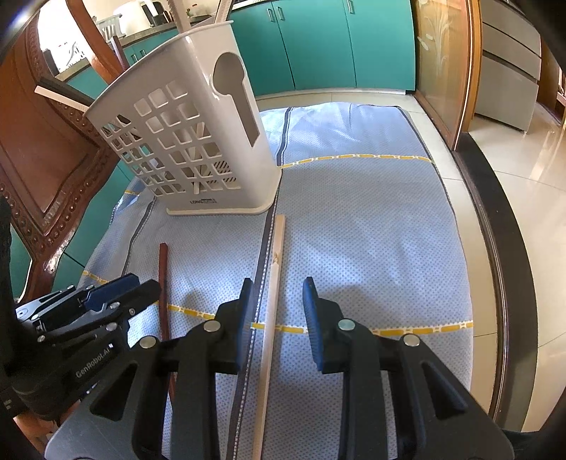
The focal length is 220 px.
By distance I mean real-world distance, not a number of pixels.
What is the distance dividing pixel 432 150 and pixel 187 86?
1081 millimetres

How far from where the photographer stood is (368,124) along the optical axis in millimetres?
228

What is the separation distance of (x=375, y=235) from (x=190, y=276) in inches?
6.13

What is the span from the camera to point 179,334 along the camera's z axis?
14.6 cm

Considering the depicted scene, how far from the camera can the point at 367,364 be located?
6.4cm

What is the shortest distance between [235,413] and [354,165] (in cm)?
22.9

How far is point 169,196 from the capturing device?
0.677ft

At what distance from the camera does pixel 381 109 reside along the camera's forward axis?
0.24 meters

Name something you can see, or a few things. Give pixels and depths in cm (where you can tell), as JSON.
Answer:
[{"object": "narrow table", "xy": [421, 259], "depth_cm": 13.0}, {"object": "shiny tiled floor", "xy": [538, 184]}, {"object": "blue cloth", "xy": [371, 230], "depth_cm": 15.5}, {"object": "pale wooden chopstick", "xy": [272, 283], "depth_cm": 15.1}]

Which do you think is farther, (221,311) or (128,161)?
(128,161)

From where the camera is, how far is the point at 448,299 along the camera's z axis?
10.8 centimetres

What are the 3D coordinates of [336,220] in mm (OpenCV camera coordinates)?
(45, -9, 168)

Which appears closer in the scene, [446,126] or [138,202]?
[138,202]

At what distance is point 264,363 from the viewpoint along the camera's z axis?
12.1 cm

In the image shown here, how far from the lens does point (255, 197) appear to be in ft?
0.61

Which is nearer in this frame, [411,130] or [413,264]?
[413,264]

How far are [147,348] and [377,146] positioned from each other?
9.77 inches

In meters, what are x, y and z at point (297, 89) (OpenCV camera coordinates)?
(0.127, -1.027, 1.326)
